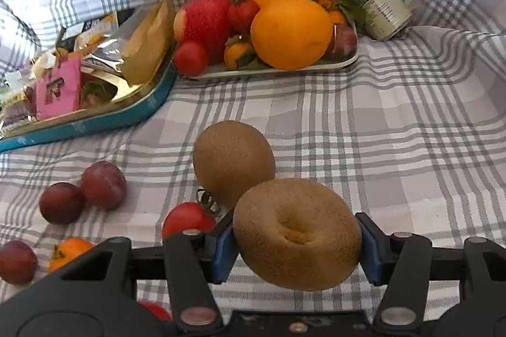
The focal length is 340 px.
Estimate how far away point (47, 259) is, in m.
0.207
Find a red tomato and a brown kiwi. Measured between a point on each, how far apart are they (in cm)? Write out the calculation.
Red tomato: pixel (189, 215), depth ≈ 19.3 cm
Brown kiwi: pixel (297, 234), depth ≈ 10.6 cm
Gap across the image ≈ 6.7 cm
Depth gap = 19.3 - 10.6 = 8.7 cm
Total distance = √(gap across the image² + depth gap²) = √(6.7² + 8.7²) = 11.0 cm
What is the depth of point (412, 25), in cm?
36.6
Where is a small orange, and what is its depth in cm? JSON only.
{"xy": [69, 249], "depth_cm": 18.0}
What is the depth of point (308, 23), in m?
0.280
